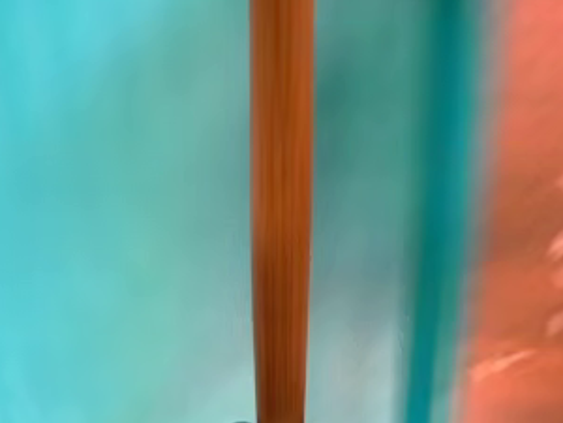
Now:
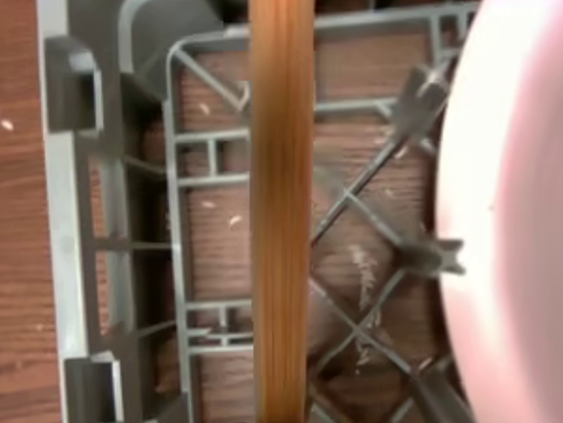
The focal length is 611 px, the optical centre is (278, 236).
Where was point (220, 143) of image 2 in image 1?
out of view
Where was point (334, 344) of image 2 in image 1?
out of view
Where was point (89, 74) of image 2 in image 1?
out of view
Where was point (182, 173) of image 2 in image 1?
out of view
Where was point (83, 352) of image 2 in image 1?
out of view
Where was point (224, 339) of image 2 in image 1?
out of view
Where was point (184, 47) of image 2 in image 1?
out of view
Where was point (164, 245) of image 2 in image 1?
out of view
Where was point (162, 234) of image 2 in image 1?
out of view
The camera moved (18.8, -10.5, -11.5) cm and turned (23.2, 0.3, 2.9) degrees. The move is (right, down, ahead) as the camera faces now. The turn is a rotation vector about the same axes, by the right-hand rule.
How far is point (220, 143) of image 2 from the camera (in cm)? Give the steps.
Match in image 1: out of view, so can't triangulate
Estimated depth ≈ 26.0 cm
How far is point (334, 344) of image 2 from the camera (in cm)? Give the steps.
Match in image 1: out of view, so can't triangulate
Estimated depth ≈ 26.0 cm
